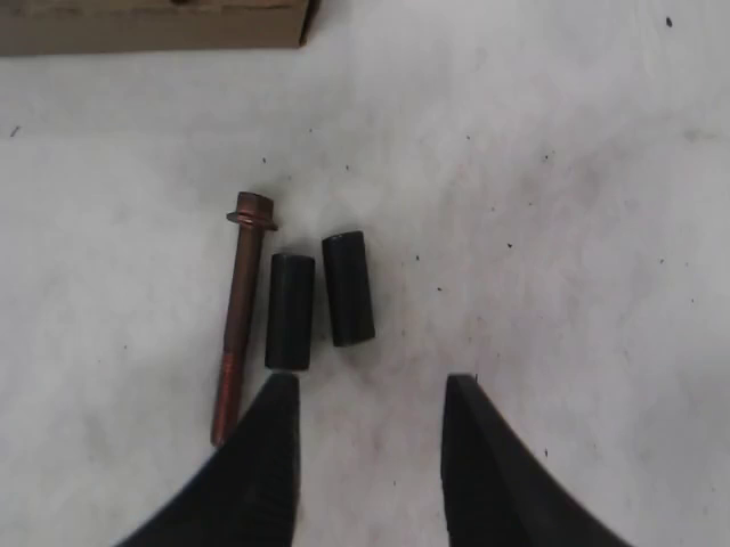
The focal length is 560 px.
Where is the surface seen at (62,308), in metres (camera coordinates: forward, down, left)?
(0.202, 0.021, 0.108)

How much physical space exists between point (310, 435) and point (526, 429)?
0.281 feet

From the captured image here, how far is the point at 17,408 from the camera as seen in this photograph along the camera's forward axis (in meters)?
0.200

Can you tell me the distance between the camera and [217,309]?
209 millimetres

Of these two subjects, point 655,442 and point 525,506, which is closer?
point 525,506

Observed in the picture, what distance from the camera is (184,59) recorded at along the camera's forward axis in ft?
0.685

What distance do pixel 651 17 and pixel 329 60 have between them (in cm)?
13.1

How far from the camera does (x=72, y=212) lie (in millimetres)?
203

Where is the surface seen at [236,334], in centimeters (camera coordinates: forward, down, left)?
(20.3, 3.1, 4.7)

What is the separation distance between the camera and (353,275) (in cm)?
20.5

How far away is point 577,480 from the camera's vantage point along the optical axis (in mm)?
229

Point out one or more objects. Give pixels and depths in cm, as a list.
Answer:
- outer sleeve (348, 287): 20.5 cm
- loose bolt (242, 319): 20.4 cm
- inner sleeve (290, 309): 19.8 cm

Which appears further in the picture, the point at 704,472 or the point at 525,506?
the point at 704,472

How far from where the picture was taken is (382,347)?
217mm

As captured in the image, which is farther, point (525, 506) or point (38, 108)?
point (38, 108)

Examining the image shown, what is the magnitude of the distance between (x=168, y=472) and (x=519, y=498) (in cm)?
16.5

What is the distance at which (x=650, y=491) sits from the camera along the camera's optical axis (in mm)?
233
